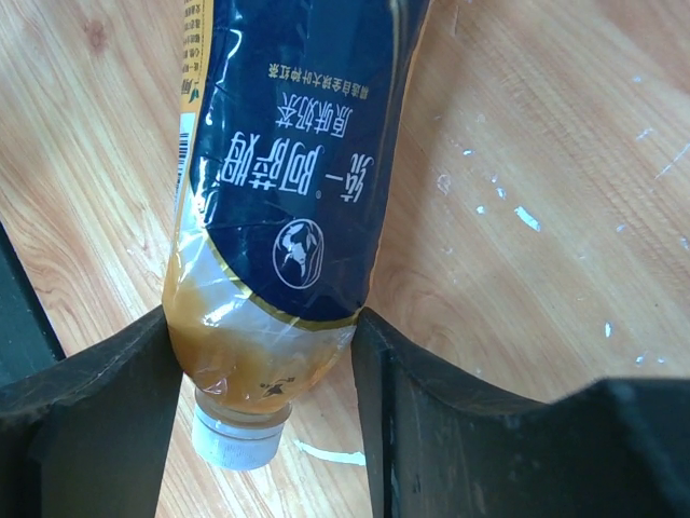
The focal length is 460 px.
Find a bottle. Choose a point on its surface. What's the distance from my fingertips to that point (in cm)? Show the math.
Where the fingertips would meet: pixel (267, 312), depth ≈ 14.9 cm
Bottle: pixel (295, 65), depth ≈ 10.7 cm
Forward = object depth - fingertip depth = 10.7 - 14.9 = -4.2 cm
Right of the fingertips ≈ 0.8 cm
Down from the fingertips ≈ -6.2 cm
Total distance = √(forward² + right² + down²) = √((-4.2)² + 0.8² + (-6.2)²) = 7.5 cm
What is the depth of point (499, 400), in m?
0.07
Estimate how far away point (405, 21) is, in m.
0.12
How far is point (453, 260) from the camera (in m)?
0.15
